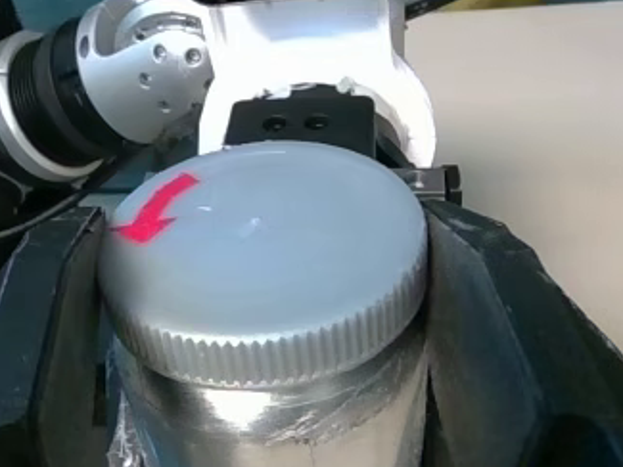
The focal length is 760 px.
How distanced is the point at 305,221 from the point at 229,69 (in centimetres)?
9.8

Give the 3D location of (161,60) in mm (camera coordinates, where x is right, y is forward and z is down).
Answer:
(-53, 260, -62)

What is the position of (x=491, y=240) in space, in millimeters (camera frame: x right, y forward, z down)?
(25, 112, 1)

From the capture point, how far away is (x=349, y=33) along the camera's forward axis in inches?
8.02

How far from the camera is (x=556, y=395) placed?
0.279 ft

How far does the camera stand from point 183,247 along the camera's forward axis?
0.120 m

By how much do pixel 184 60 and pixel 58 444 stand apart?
194 mm

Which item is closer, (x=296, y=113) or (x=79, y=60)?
(x=296, y=113)

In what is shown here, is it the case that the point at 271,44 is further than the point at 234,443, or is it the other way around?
the point at 271,44

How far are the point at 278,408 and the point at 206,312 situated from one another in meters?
0.018

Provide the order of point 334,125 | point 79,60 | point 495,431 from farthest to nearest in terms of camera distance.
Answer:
point 79,60 → point 334,125 → point 495,431

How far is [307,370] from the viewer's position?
108 millimetres

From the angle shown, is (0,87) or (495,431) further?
(0,87)

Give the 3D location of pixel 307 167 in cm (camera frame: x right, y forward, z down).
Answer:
(-0.1, 13.8, -1.2)

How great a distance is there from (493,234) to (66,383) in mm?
63

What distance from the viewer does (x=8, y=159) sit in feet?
1.003

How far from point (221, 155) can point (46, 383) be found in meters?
0.069

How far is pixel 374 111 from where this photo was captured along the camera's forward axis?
7.58 inches

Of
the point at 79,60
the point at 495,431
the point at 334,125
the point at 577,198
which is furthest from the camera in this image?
the point at 577,198

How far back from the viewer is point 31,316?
0.300 feet

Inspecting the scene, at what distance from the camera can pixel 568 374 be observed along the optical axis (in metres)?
0.088

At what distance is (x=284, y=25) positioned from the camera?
7.90 inches
